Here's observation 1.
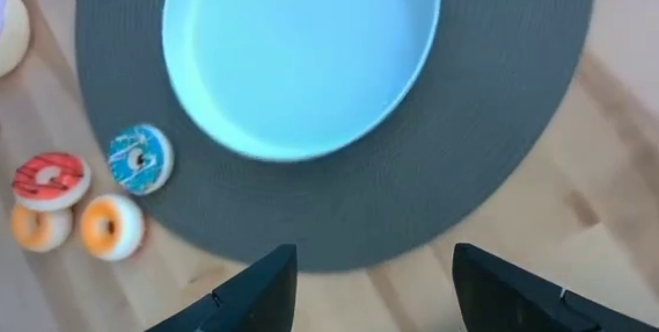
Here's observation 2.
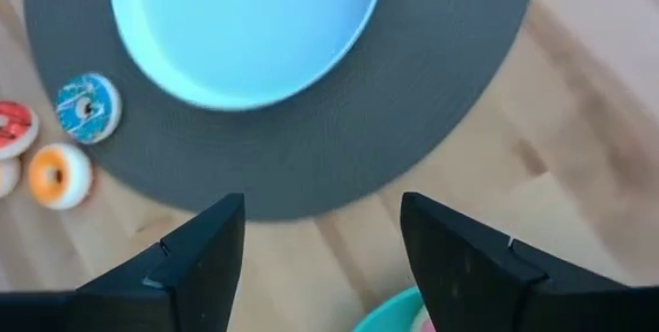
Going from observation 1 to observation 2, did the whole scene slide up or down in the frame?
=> up
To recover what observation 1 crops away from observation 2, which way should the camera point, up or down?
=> down
